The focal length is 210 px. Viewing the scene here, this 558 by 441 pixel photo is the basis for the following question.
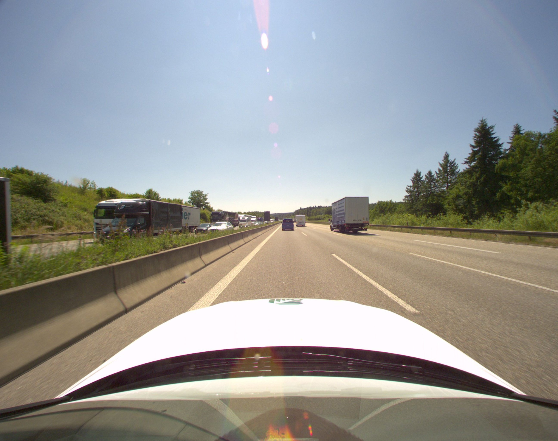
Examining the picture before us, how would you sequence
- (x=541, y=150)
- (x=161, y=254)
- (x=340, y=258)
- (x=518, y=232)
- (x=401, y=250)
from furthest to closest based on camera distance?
(x=541, y=150)
(x=518, y=232)
(x=401, y=250)
(x=340, y=258)
(x=161, y=254)

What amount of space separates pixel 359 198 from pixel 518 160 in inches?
1921

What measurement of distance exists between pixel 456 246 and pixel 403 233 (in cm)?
1240

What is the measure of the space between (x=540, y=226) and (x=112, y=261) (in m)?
25.2

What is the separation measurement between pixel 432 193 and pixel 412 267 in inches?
3158

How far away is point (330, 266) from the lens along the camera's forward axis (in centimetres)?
696

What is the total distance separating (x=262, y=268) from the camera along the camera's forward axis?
264 inches

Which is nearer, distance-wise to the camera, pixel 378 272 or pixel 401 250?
pixel 378 272

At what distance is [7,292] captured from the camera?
2641mm

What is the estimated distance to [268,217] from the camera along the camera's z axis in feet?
147

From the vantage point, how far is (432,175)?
2861 inches

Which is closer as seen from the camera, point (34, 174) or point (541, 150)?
point (34, 174)

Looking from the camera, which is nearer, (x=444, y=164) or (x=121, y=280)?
(x=121, y=280)

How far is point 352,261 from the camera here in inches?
305

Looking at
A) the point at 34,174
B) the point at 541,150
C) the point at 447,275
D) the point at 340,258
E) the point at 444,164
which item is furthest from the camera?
the point at 444,164

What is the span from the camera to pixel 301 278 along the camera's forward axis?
17.9 feet

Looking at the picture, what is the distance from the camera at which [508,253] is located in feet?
29.7

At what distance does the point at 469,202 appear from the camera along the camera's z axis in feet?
166

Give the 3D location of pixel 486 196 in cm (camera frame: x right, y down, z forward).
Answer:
(4605, -503, 4717)

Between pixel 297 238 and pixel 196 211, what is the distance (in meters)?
21.3

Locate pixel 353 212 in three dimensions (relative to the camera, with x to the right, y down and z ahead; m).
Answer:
(7.24, -0.70, 21.33)

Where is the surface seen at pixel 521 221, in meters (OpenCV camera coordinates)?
(18.87, 0.21, 16.55)

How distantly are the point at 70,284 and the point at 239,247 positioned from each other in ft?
30.9
